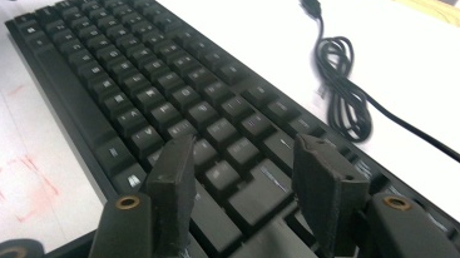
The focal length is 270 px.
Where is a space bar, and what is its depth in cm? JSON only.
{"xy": [95, 129], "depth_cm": 16.5}
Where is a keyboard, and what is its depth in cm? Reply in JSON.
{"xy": [143, 85], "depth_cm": 18.6}
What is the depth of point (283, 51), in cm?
24.7
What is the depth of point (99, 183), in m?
0.15
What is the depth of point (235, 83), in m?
0.19
